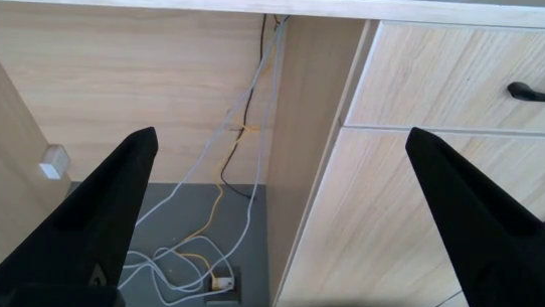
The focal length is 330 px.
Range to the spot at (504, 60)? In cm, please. about 32.4 centimeters
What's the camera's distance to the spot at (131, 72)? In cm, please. about 90.8 centimeters
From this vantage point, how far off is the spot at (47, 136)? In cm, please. about 107.1 centimeters
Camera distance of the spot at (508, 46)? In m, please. about 0.312 meters
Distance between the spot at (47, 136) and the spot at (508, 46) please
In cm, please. about 121.6 centimeters
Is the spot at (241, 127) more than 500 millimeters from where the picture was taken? yes
